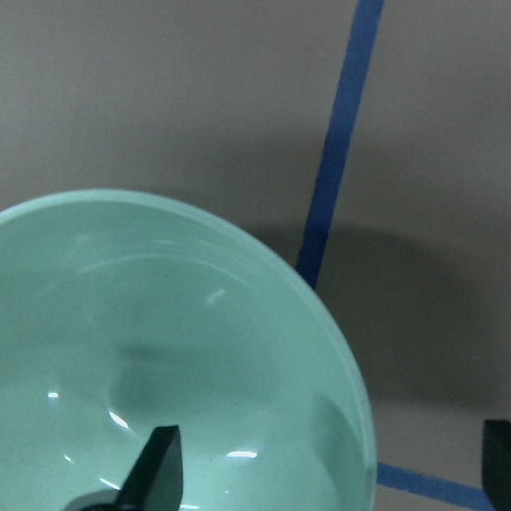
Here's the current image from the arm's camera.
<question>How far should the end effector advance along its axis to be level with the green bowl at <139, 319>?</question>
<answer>The forward offset of the green bowl at <139, 319> from the gripper's fingertips along the tool axis is 3.9 cm.</answer>
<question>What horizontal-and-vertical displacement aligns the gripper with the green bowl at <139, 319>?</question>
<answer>Relative to where the gripper currently aims, the green bowl at <139, 319> lies 7.2 cm left and 2.8 cm up.</answer>
